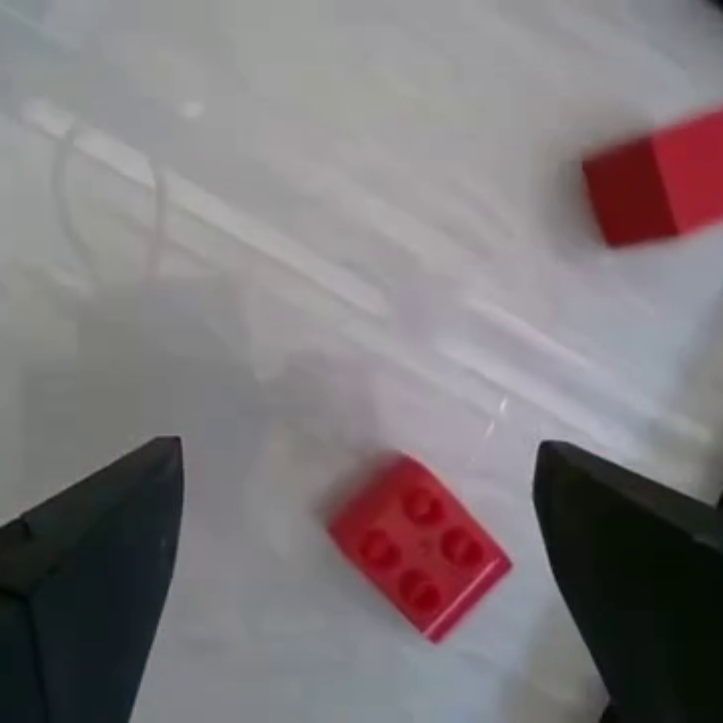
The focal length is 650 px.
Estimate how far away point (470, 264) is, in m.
0.193
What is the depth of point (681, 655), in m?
0.074
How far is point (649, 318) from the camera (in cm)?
20.3
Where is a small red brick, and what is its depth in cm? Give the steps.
Pixel: (422, 547)
Opposite edges: (359, 483), (475, 605)
Span in the image = √((475 - 359)² + (605 - 483)²) = 168 px
Real span ≈ 4.6 cm
Distance = focal length × real span / span in the image = 650 × 4.6 / 168 = 17.8 cm
